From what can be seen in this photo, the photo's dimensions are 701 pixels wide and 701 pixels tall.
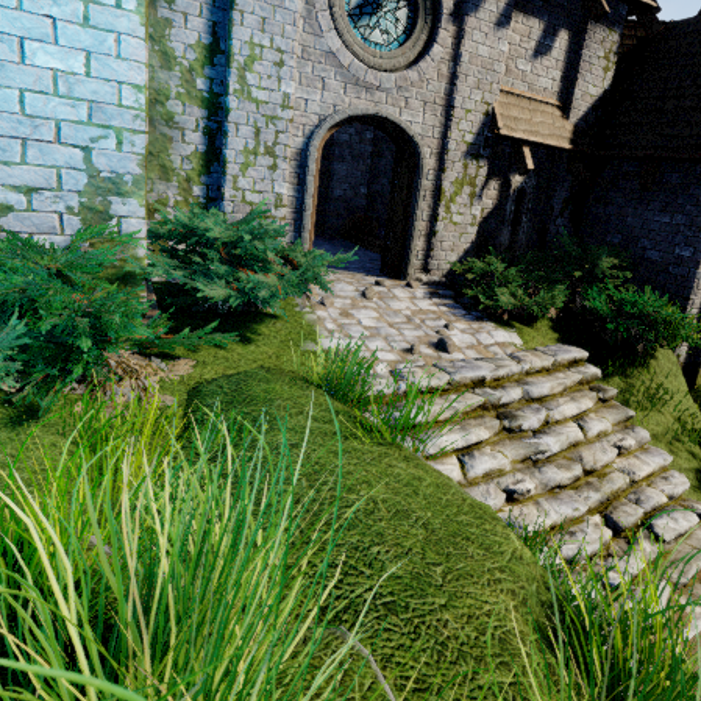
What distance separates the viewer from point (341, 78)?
25.3 feet

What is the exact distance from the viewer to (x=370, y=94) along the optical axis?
7.97 meters

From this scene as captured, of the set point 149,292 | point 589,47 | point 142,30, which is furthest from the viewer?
point 589,47

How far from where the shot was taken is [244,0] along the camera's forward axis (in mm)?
6778

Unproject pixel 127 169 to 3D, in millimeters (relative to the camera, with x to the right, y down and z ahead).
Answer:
(-1967, -1632, 4605)

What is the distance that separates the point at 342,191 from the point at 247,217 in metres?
7.74

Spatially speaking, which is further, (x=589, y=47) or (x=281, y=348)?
(x=589, y=47)

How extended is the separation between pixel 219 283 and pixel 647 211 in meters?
8.61

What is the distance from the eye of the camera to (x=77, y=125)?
14.3 feet

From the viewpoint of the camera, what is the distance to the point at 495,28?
27.0ft

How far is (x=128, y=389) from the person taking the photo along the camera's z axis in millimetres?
4314

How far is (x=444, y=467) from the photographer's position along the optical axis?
17.1ft

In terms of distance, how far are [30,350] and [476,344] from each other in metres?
5.27

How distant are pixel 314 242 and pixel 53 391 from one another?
375 inches

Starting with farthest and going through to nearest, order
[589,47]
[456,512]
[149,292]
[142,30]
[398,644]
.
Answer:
[589,47], [149,292], [142,30], [456,512], [398,644]

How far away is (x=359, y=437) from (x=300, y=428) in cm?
46

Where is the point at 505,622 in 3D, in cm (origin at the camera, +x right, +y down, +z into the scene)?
(73, 125, 235)

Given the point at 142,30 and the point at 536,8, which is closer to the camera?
the point at 142,30

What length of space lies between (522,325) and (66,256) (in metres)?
6.50

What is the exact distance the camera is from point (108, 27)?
418cm

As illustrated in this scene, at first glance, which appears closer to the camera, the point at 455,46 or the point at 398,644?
the point at 398,644

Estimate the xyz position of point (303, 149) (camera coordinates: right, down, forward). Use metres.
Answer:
(-0.73, -3.24, 7.90)

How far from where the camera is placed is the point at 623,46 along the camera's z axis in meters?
10.2
